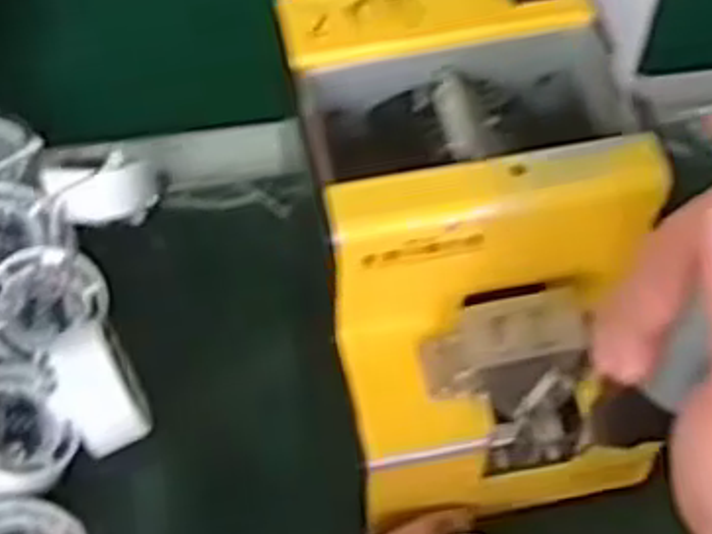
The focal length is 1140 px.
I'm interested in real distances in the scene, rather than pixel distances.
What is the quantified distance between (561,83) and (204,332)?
20.4cm

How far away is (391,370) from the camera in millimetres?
433

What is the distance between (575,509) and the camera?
0.460m

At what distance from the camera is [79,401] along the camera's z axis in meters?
0.465

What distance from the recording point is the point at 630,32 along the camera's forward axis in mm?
530

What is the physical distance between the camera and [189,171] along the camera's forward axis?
0.598 metres

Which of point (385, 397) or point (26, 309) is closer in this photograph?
point (385, 397)

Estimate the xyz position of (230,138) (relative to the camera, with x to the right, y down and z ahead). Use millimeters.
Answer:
(-69, -71, 625)

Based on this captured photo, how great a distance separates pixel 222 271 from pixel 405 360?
0.151 metres

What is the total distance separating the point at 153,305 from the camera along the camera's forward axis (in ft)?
1.777

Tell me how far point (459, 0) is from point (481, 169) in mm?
83

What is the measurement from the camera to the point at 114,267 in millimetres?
544

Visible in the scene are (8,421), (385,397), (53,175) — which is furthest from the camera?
(53,175)

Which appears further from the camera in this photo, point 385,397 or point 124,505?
point 124,505

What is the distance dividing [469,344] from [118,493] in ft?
0.574

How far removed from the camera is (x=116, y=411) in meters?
0.469

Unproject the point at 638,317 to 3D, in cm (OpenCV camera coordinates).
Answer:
(7.8, 1.4, 31.6)

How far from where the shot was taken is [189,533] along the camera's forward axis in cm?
49.5

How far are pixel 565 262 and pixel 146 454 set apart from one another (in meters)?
0.208

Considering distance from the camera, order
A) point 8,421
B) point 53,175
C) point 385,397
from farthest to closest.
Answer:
point 53,175, point 8,421, point 385,397

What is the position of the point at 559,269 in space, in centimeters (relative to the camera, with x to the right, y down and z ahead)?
(8.0, 0.1, 44.9)

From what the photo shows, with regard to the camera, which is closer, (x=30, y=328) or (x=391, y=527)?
(x=391, y=527)
